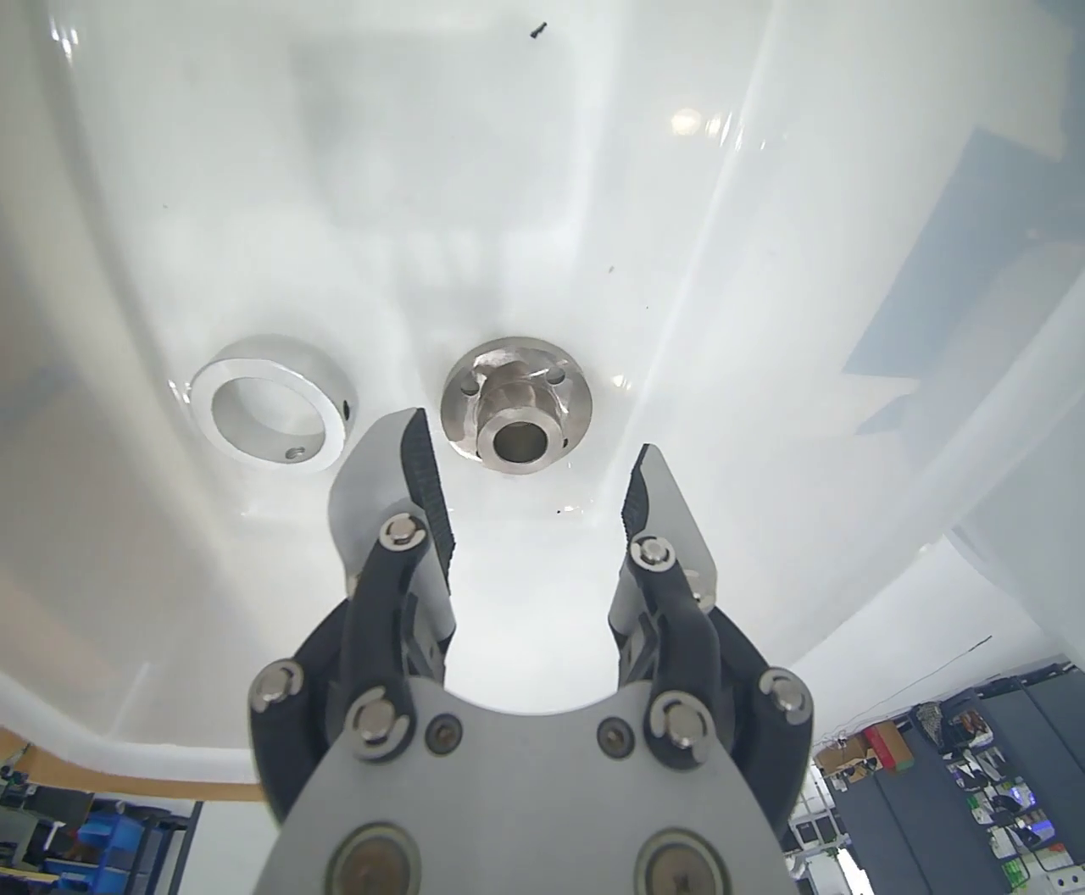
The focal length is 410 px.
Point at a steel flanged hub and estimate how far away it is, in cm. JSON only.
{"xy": [507, 410], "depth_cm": 13.1}
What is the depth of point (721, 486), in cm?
20.3
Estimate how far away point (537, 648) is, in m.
0.301
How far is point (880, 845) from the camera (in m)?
2.704
